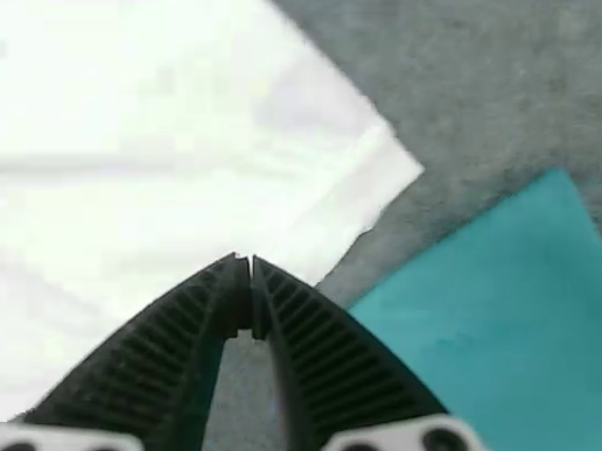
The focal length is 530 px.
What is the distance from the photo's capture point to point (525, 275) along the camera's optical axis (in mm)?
215

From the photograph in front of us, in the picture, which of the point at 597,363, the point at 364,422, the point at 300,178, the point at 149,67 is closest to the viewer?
the point at 364,422

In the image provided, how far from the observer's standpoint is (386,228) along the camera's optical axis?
21.5 cm

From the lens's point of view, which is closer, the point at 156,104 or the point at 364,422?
the point at 364,422

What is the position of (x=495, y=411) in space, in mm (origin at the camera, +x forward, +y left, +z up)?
(236, -83, -80)

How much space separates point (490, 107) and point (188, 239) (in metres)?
0.13

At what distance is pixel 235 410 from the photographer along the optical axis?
0.24m

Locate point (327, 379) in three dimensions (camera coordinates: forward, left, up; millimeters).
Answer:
(93, -4, -27)

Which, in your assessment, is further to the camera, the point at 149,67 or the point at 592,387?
the point at 592,387

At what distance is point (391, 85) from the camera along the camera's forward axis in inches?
7.61

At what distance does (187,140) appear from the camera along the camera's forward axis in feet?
0.63

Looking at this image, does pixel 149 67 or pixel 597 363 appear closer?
pixel 149 67

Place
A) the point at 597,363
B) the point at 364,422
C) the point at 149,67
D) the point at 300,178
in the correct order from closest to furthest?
the point at 364,422 < the point at 149,67 < the point at 300,178 < the point at 597,363

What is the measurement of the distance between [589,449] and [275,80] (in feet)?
0.71

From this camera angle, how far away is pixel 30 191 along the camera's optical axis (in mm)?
194

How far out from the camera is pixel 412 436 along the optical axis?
0.08m

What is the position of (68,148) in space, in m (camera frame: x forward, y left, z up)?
(0.189, 0.084, 0.028)

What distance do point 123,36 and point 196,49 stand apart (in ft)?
0.08

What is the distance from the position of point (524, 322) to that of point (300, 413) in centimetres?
16.3

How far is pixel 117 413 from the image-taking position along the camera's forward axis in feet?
0.27

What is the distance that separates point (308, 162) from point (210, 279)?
9.0 cm

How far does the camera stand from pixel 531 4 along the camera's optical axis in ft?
0.61

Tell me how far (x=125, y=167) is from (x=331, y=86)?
0.08 metres
